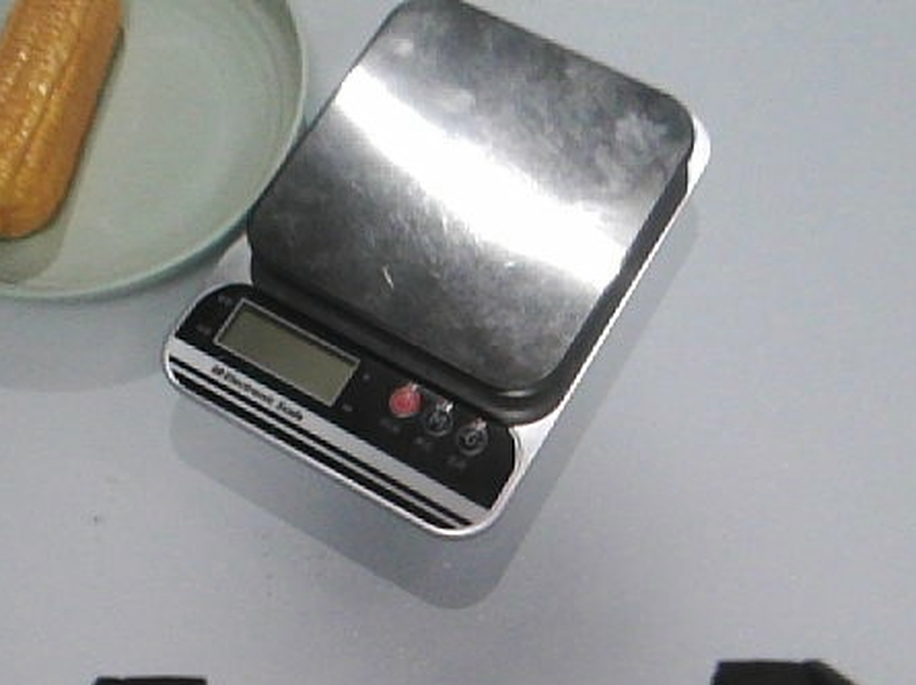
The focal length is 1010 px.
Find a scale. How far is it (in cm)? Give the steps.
Position in the image: (412, 303)
Edges: (313, 464), (558, 45)
Apparent span = √((558 - 313)² + (464 - 45)²) = 485 px
Real span ≈ 19.7 cm
Distance from the camera = focal length × real span / apparent span = 1010 × 19.7 / 485 = 41.0 cm
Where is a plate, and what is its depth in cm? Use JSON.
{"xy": [198, 122], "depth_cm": 44.1}
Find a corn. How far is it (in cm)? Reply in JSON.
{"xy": [11, 155], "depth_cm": 39.3}
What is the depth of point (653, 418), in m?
0.397
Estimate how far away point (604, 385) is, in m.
0.402
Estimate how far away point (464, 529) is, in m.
0.360
